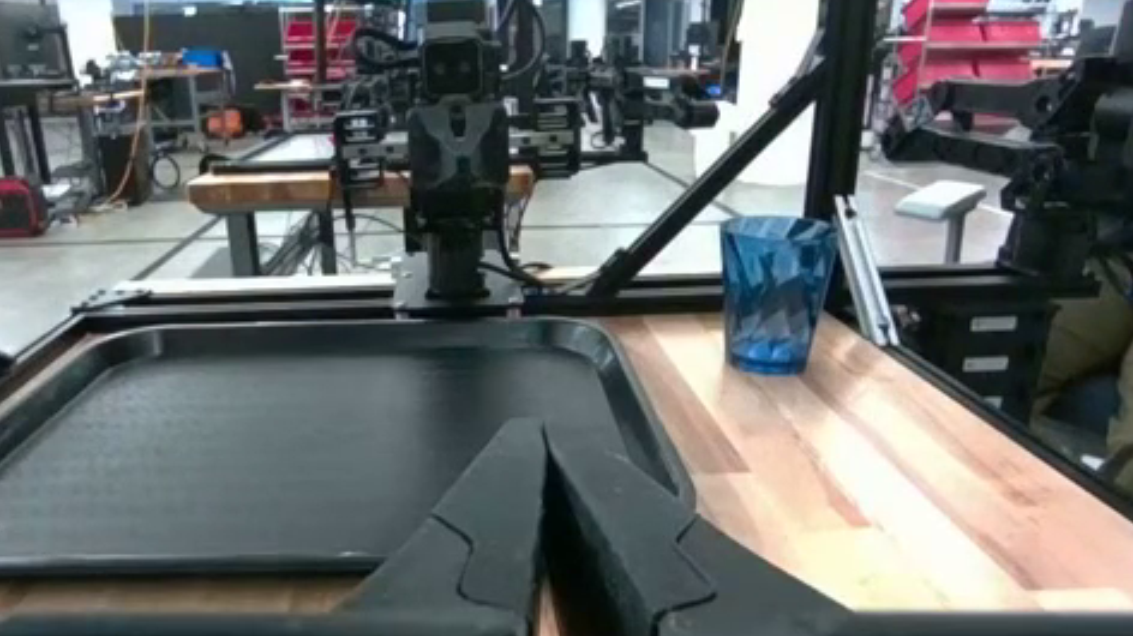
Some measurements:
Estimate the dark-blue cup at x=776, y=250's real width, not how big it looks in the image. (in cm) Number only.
7.6
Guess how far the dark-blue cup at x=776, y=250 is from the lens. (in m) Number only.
0.606
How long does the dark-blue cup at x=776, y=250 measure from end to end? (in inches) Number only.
5.2
